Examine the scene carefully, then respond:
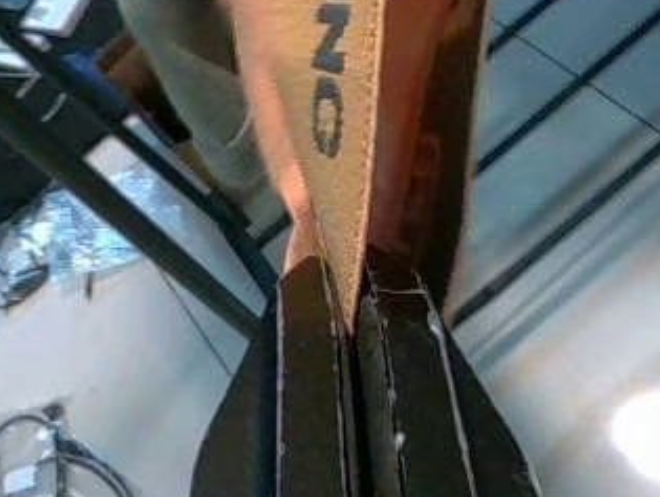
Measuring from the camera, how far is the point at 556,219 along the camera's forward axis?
930 millimetres

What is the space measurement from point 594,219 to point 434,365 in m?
0.88

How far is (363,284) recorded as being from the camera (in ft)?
0.29

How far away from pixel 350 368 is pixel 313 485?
0.01m

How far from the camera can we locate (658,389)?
0.84 meters

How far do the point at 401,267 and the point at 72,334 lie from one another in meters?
1.06

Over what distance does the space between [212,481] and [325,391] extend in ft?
0.04

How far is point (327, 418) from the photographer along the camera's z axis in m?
0.08

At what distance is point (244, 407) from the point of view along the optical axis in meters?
0.08

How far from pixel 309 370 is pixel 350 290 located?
1.3cm

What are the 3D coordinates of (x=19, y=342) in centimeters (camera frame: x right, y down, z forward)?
(-40.7, 12.3, 110.9)

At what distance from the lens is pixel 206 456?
0.08m

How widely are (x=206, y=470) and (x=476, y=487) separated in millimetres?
24

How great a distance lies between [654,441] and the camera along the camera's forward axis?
832 millimetres

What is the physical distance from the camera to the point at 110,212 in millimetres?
429

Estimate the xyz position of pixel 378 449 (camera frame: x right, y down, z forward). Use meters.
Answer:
(0.004, 0.017, 0.075)

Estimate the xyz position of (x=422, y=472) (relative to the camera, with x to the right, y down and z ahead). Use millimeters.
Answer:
(7, 18, 71)

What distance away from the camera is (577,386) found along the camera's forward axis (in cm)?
86.9
